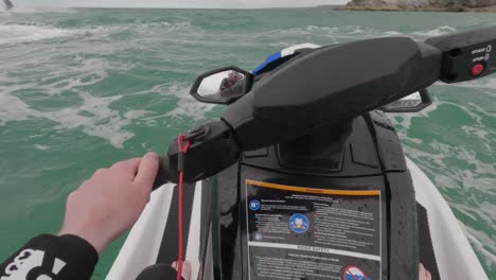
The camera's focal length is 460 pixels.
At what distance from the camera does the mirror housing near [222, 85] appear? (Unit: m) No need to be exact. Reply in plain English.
The mirror housing near [222, 85] appears at a camera distance of 1.44m.
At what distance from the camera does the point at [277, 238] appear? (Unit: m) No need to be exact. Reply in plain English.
The point at [277, 238] appears at a camera distance of 1.06m.
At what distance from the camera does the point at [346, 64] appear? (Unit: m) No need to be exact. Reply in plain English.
The point at [346, 64] appears at a camera distance of 0.86m.
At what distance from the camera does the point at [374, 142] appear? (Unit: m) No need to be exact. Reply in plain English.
The point at [374, 142] appears at a camera distance of 1.20m.
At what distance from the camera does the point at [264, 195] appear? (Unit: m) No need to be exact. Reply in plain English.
The point at [264, 195] appears at a camera distance of 1.10m.
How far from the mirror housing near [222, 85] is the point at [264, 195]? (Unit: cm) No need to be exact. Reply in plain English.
A string stretched from the point at [264, 195] to the mirror housing near [222, 85] would measure 47cm.
